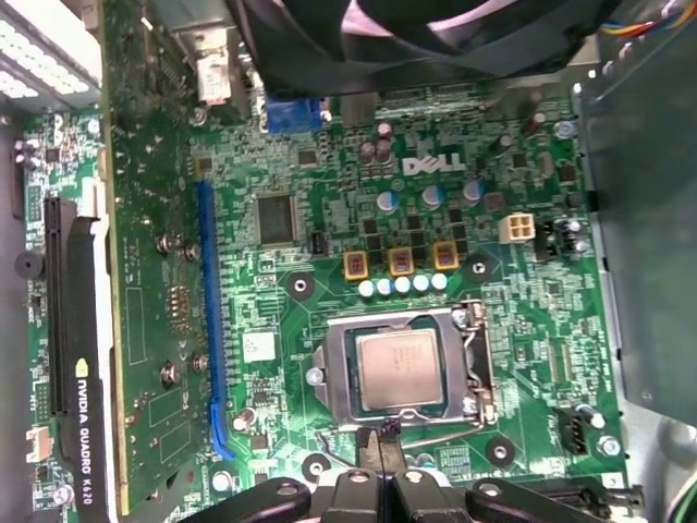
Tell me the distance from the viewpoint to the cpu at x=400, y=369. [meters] 0.172 meters
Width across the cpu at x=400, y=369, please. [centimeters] 3.3 centimeters
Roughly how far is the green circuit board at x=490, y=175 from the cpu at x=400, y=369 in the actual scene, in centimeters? 9.0 centimeters
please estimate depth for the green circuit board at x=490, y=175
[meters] 0.184 meters
